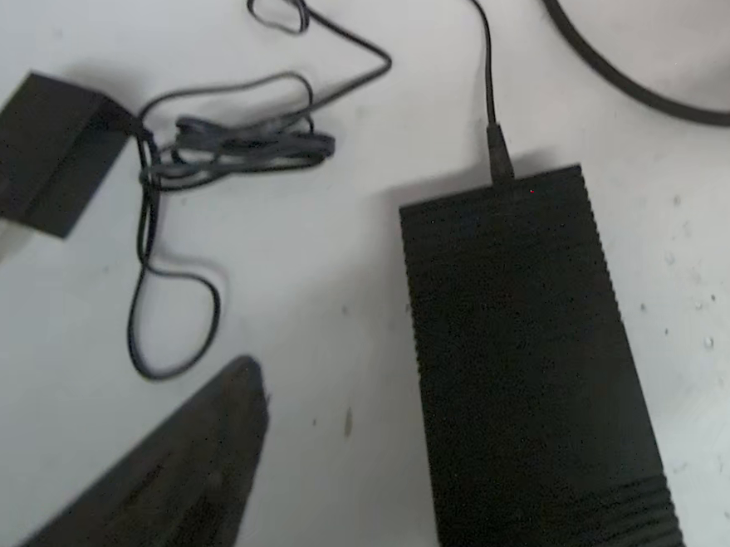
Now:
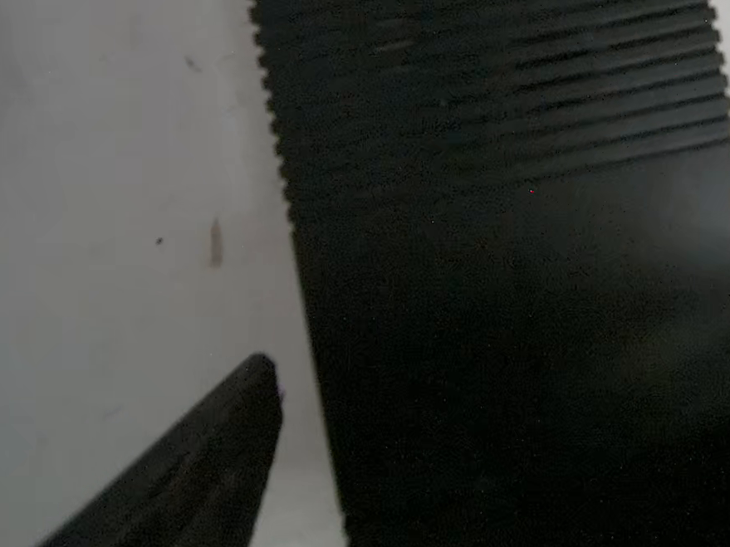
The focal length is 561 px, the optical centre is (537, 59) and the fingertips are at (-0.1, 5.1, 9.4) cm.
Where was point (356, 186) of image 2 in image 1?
[453, 354]
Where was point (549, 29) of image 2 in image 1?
[537, 281]
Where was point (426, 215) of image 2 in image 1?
[485, 373]
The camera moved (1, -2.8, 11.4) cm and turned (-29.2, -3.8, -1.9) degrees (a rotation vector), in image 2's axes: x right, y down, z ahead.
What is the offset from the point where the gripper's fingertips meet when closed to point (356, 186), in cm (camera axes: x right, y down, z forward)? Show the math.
Same point in image 1: (453, 354)
Lens distortion: small, but non-square pixels can throw off triangulation
Depth by eye ≈ 7.9 cm
Right of the camera = (x - centre x) × depth / focal length = (356 - 537) × 7.9 / 561 = -2.5 cm
Down from the camera = (y - centre y) × depth / focal length = (186 - 59) × 7.9 / 561 = 1.8 cm
Offset = (right, down, depth) - fingertips = (-2.5, 1.8, 7.9) - (-0.1, 5.1, 9.4) = (-2.4, -3.3, -1.5) cm
Between the fingers? no
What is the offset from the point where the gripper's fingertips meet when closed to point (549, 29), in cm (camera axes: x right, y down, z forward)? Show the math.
Same point in image 1: (537, 281)
Lens distortion: small, but non-square pixels can throw off triangulation
Depth by eye ≈ 7.8 cm
Right of the camera = (x - centre x) × depth / focal length = (549 - 537) × 7.8 / 561 = 0.2 cm
Down from the camera = (y - centre y) × depth / focal length = (29 - 59) × 7.8 / 561 = -0.4 cm
Offset = (right, down, depth) - fingertips = (0.2, -0.4, 7.8) - (-0.1, 5.1, 9.4) = (0.3, -5.5, -1.6) cm
Between the fingers? no
